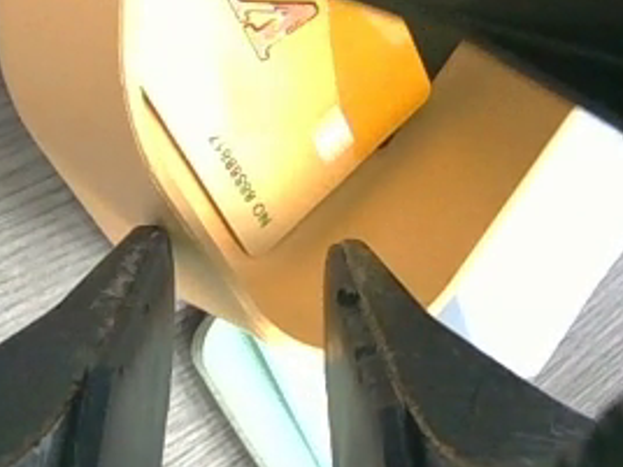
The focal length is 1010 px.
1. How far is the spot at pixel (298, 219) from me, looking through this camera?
about 19.7 centimeters
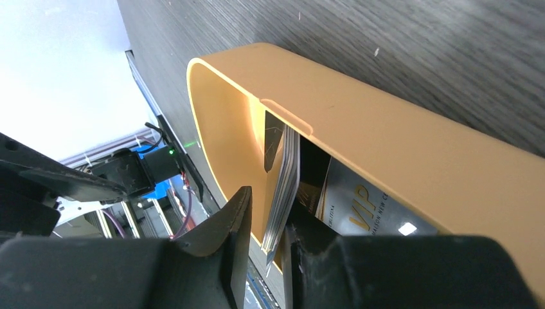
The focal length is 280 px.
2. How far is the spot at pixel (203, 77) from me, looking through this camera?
about 15.0 centimeters
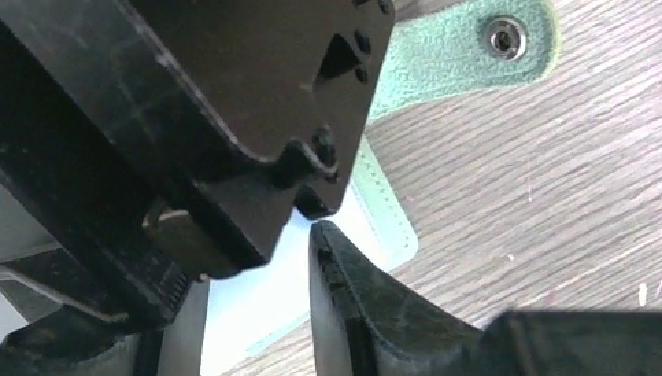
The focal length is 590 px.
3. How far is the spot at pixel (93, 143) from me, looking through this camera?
about 5.9 centimeters
